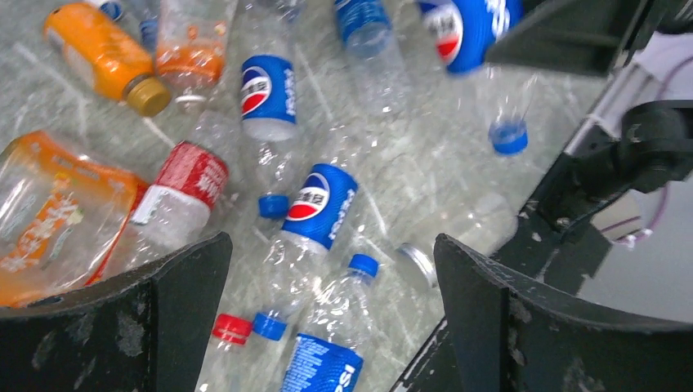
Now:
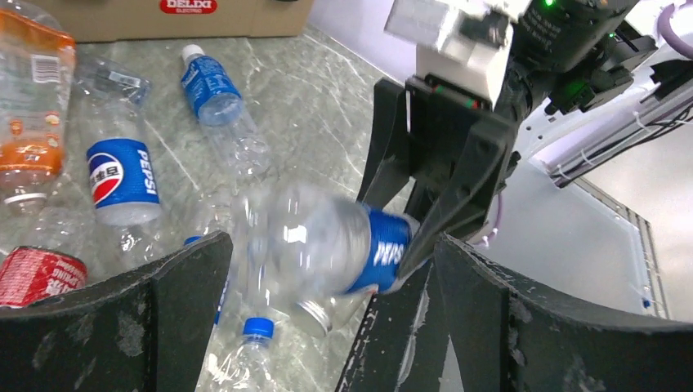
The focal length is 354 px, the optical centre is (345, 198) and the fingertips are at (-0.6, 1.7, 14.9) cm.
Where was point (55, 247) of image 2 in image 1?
[208, 147]
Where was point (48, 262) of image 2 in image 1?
[203, 159]
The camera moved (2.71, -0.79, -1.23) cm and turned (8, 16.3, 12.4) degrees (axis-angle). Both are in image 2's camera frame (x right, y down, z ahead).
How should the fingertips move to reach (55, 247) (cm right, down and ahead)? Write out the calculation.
Same point in image 1: (208, 147)
Lens distortion: small, but the parallax is too slight for a reliable depth
Depth ≈ 28.5 cm
Right of the camera ≈ -23.7 cm
Down from the camera ≈ 4.1 cm
Offset = (right, down, depth) - fingertips = (-23.7, 4.1, 28.5) - (-0.6, 1.7, 14.9) = (-23.1, 2.4, 13.6) cm
Would the fingertips close on that exact spot? no
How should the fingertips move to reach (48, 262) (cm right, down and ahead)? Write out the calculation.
Same point in image 1: (203, 159)
Lens distortion: small, but the parallax is too slight for a reliable depth
Depth ≈ 27.7 cm
Right of the camera ≈ -23.6 cm
Down from the camera ≈ 5.1 cm
Offset = (right, down, depth) - fingertips = (-23.6, 5.1, 27.7) - (-0.6, 1.7, 14.9) = (-23.0, 3.4, 12.8) cm
Would the fingertips close on that exact spot? no
